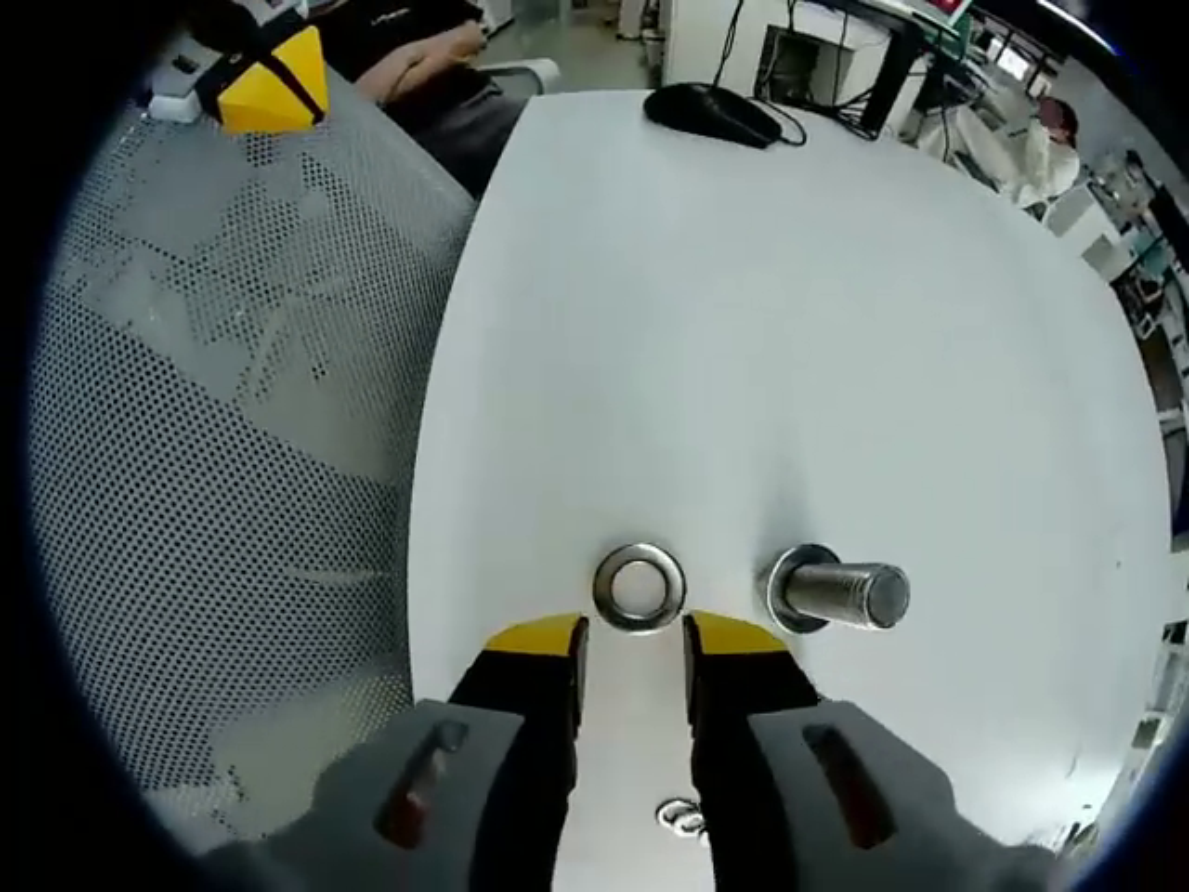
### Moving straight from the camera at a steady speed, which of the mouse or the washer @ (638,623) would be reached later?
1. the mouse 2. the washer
1

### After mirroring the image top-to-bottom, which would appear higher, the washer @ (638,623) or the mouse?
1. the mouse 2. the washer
2

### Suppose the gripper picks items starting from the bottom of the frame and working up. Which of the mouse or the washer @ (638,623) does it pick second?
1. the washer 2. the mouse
2

